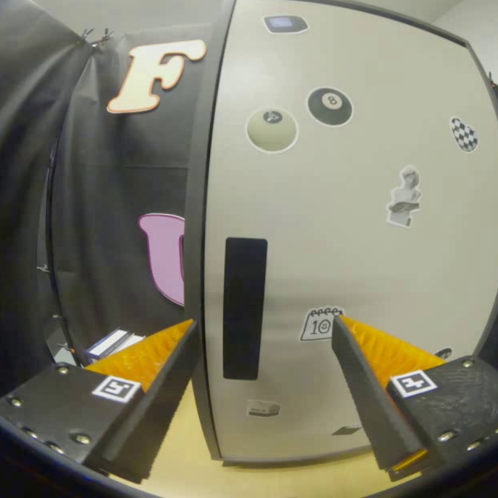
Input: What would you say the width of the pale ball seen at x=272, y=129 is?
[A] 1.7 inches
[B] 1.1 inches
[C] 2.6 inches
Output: [A]
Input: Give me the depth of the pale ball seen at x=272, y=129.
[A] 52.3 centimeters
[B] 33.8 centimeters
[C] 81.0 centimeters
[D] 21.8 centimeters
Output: [D]
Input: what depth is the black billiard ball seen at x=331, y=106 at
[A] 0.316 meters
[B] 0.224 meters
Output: [B]
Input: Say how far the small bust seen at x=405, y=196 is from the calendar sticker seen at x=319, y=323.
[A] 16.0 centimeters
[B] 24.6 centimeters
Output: [A]
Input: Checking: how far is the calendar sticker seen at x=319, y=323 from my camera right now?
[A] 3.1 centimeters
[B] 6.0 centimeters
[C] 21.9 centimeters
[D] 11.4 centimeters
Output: [C]
